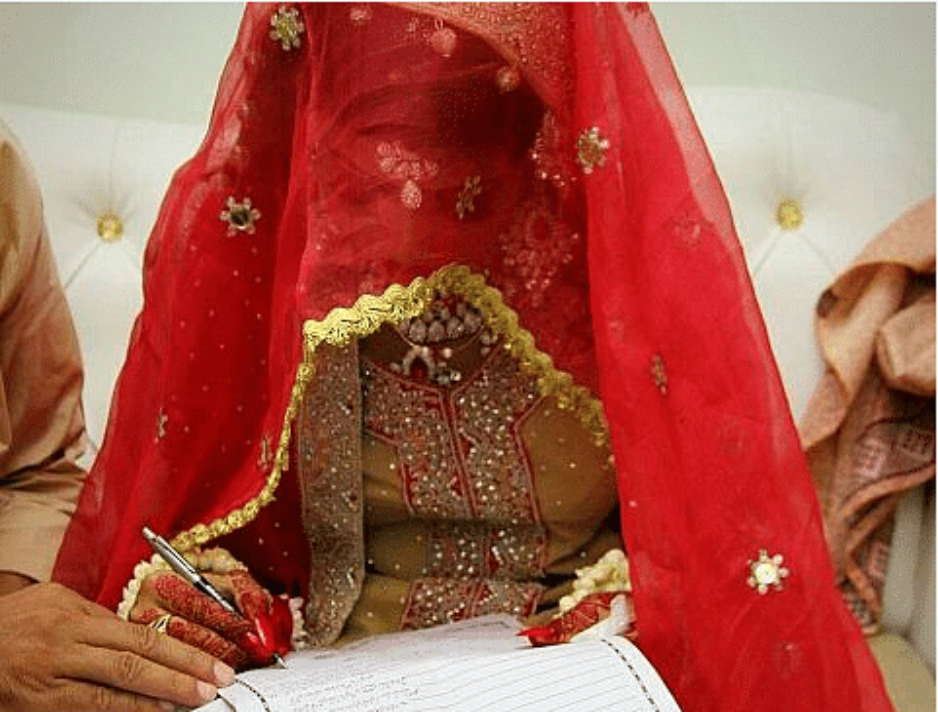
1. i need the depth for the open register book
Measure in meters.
Roughly 1.33 m from the viewpoint.
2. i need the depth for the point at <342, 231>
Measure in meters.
Roughly 1.44 m from the viewpoint.
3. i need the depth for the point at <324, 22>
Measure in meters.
Roughly 1.45 m from the viewpoint.
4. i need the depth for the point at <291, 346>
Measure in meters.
Roughly 1.46 m from the viewpoint.
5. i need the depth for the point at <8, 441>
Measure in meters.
Roughly 1.71 m from the viewpoint.
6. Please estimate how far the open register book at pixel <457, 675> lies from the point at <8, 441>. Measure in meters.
They're about 0.56 m apart.
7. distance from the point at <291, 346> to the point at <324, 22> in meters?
It's about 0.23 m.
